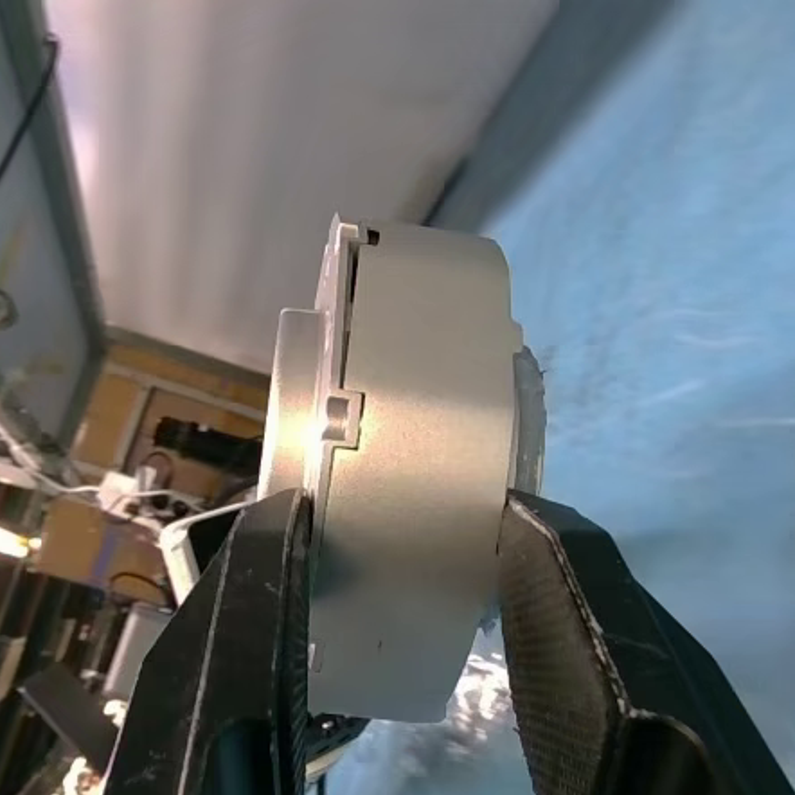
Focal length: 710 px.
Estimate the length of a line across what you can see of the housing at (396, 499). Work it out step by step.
Real size ~ 7.7 cm
Endpoints: (368, 718), (431, 229)
Apparent size = sqrt((431 - 368)**2 + (718 - 229)**2) = 493 px
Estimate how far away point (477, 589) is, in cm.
9.7
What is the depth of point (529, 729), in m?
0.081
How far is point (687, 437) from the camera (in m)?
0.221
